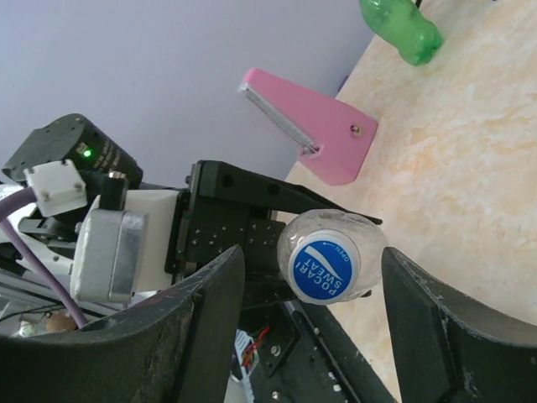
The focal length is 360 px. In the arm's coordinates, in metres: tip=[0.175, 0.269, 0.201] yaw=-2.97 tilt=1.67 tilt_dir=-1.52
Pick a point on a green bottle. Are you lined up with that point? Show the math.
Green bottle: pixel (393, 17)
Spot straight below the gripper: (313, 254)
Gap right in the picture: about 0.055 m
Gap up in the picture: about 0.425 m
Picture right, in the arm's axes = (cos(yaw), sin(yaw)) = (cos(-2.97), sin(-2.97)) = (-0.985, -0.171)
Picture up, in the arm's axes = (-sin(yaw), cos(yaw)) = (0.171, -0.985)
Move = gap right * picture right + gap up * picture up = 0.055 * (-0.985, -0.171) + 0.425 * (0.171, -0.985) = (0.019, -0.428) m
Target = tip + move = (0.175, 0.269) + (0.019, -0.428) = (0.194, -0.159) m
Distance to move = sqrt(0.019^2 + (-0.428)^2) = 0.428 m
Lined up (within 0.02 m)? 0.428 >= 0.02, so no
